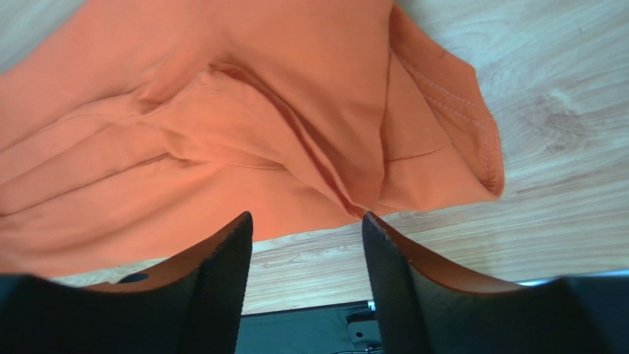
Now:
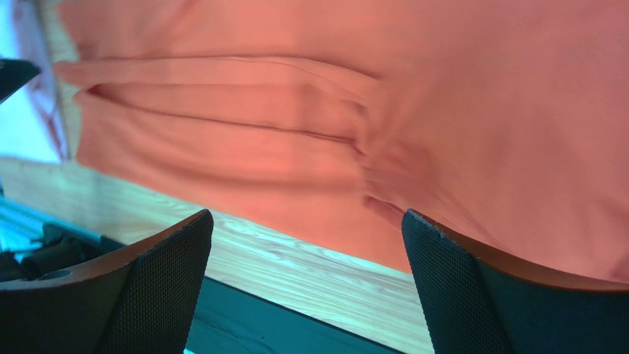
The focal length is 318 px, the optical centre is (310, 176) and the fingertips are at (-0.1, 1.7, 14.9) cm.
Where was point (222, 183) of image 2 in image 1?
[111, 239]
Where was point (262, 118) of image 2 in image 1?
[104, 168]
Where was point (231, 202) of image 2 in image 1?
[129, 250]
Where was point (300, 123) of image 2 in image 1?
[132, 157]
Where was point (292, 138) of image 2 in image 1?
[132, 174]
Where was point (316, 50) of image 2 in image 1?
[96, 91]
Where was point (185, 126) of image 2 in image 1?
[53, 207]
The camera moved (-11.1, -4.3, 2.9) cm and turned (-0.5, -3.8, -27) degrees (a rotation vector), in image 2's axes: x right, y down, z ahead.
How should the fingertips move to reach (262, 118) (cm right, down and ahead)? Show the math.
Same point in image 1: (104, 168)
Lens distortion: small
Corrected for the turn = (104, 168) rotated by (0.5, 3.8, 27) degrees = (157, 81)
Disparity in x = 157 - 262 = -105 px
Pixels from centre = 157 - 310 = -153 px
Depth = (focal length * move right - pixels from centre * move ahead) / disparity = (318 * (-11.1) - (-153) * 2.9) / (-105) = (-3529.8 - (-443.7)) / (-105) = -3086.1 / (-105) = 29.4 cm
Right of the camera = (x - centre x) * depth / focal length = (262 - 310) * 29.4 / 318 = -4.4 cm
Down from the camera = (y - centre y) * depth / focal length = (118 - 176) * 29.4 / 318 = -5.4 cm
Offset = (right, down, depth) - fingertips = (-4.4, -5.4, 29.4) - (-0.1, 1.7, 14.9) = (-4.3, -7.1, 14.5) cm
Is that point where the fingertips would close? no
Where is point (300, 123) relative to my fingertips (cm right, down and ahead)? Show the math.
Same point in image 1: (132, 157)
Lens distortion: small
Corrected for the turn = (132, 157) rotated by (0.5, 3.8, 27) degrees = (185, 83)
Disparity in x = 185 - 300 = -115 px
Pixels from centre = 185 - 310 = -125 px
Depth = (focal length * move right - pixels from centre * move ahead) / disparity = (318 * (-11.1) - (-125) * 2.9) / (-115) = (-3529.8 - (-362.5)) / (-115) = -3167.3 / (-115) = 27.5 cm
Right of the camera = (x - centre x) * depth / focal length = (300 - 310) * 27.5 / 318 = -0.9 cm
Down from the camera = (y - centre y) * depth / focal length = (123 - 176) * 27.5 / 318 = -4.6 cm
Offset = (right, down, depth) - fingertips = (-0.9, -4.6, 27.5) - (-0.1, 1.7, 14.9) = (-0.8, -6.3, 12.6) cm
Is that point where the fingertips would close? no
